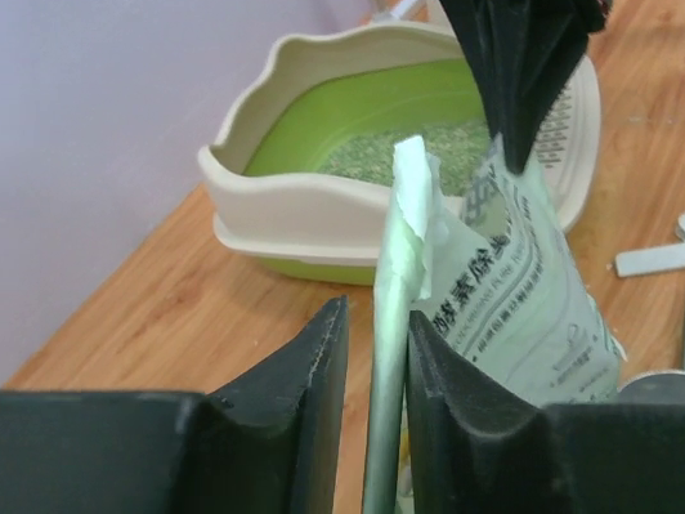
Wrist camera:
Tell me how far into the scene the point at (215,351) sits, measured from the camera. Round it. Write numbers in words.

Fifty-three centimetres.

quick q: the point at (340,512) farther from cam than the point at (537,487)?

Yes.

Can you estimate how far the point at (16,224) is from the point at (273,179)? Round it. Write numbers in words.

Thirty-seven centimetres.

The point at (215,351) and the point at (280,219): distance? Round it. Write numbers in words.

Eighteen centimetres.

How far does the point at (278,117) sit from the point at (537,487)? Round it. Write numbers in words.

Fifty-nine centimetres.

